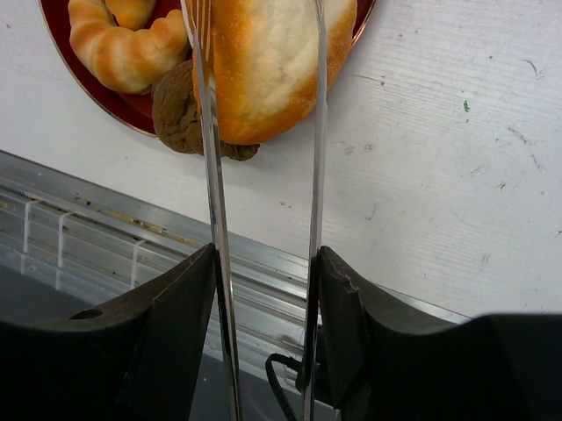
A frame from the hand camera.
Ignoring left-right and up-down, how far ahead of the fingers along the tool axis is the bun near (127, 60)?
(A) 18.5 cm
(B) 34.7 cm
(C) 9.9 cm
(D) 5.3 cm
(A)

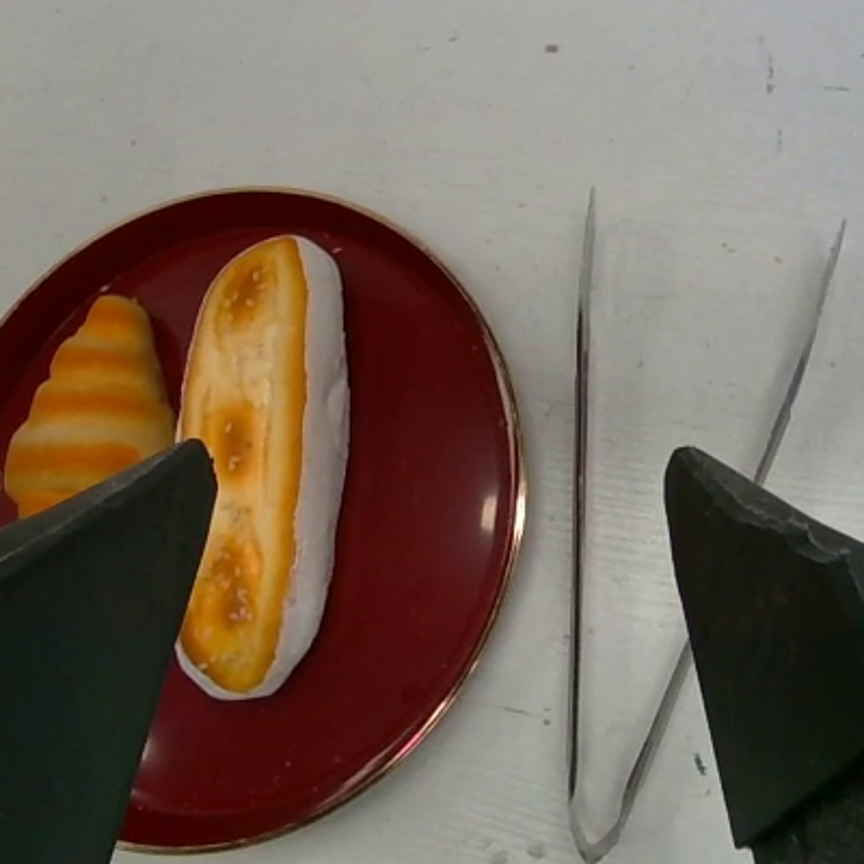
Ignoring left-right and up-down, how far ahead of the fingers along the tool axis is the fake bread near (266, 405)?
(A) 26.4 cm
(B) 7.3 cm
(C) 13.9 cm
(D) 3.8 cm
(C)

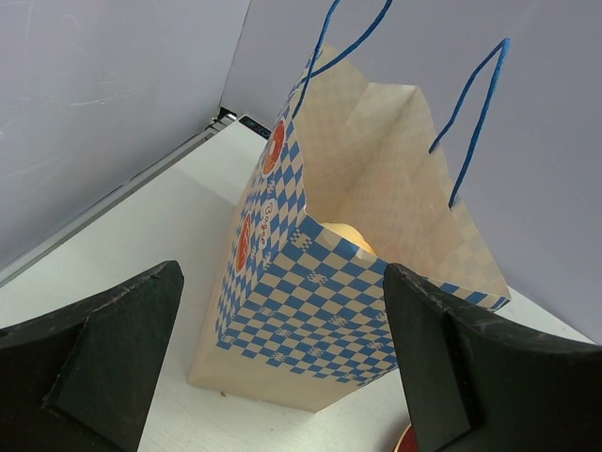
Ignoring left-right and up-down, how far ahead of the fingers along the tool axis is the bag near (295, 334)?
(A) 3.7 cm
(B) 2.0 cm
(A)

